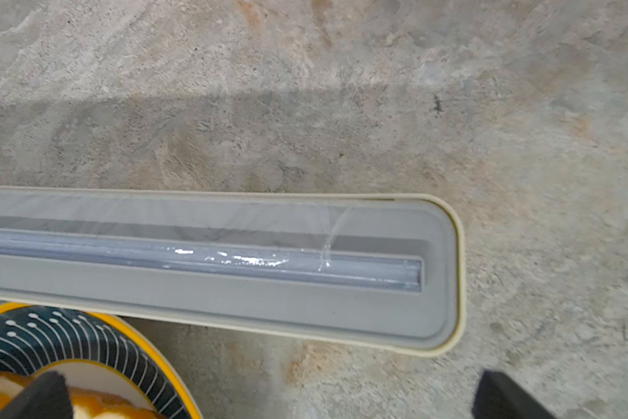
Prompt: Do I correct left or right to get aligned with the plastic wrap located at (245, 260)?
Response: left

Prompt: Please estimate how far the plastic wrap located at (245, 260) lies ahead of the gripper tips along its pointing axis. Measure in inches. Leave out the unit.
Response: 2.9

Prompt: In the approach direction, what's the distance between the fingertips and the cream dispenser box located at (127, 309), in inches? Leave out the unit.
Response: 3.0

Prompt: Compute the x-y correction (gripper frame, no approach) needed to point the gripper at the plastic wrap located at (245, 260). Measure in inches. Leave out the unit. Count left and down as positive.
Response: 0.6, 1.1

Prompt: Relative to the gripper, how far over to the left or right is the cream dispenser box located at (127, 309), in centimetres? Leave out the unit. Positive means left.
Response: 6.9

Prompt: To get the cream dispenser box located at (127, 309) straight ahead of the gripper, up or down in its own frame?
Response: down

